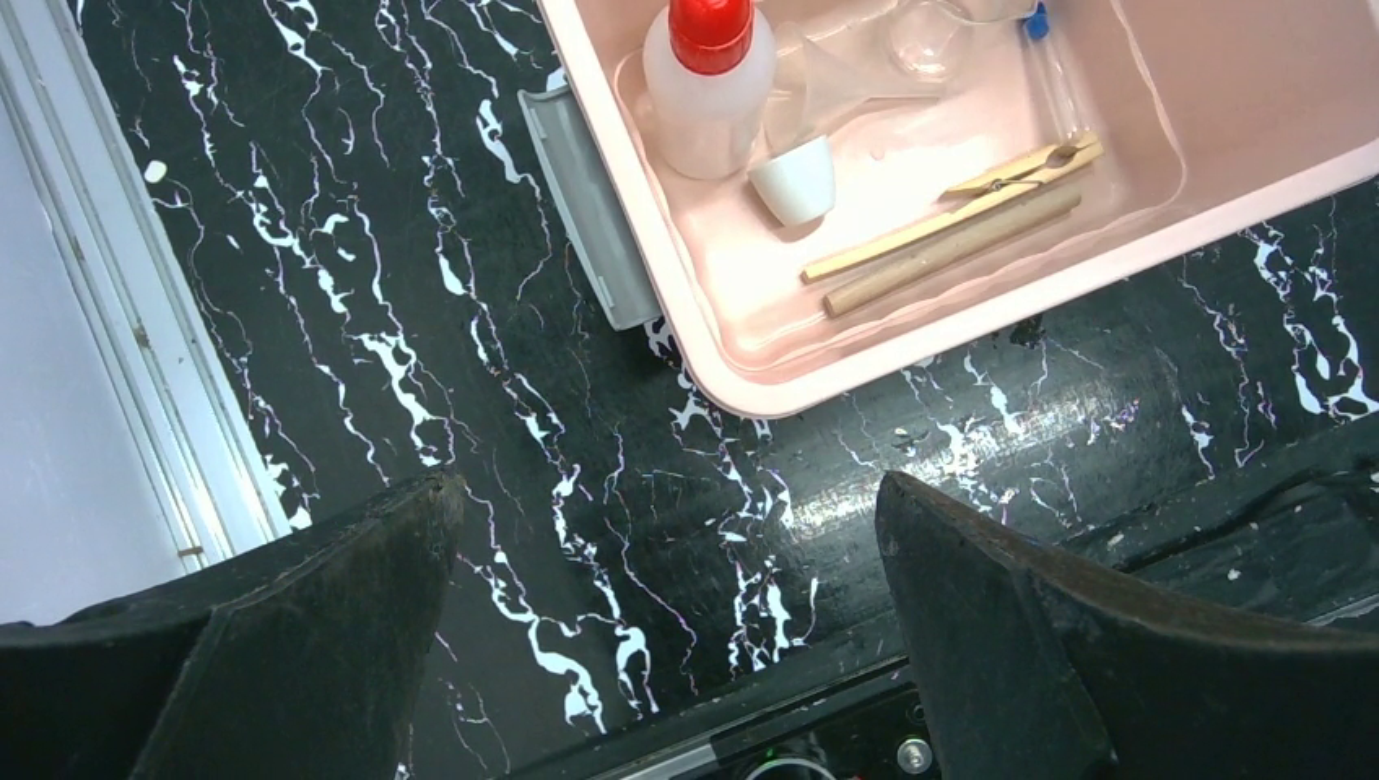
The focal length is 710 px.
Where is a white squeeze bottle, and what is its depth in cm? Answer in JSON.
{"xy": [711, 41], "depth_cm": 27.2}
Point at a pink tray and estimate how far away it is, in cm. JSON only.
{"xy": [1228, 96], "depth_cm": 31.5}
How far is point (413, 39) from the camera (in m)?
0.410
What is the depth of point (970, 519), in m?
0.111
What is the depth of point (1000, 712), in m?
0.094
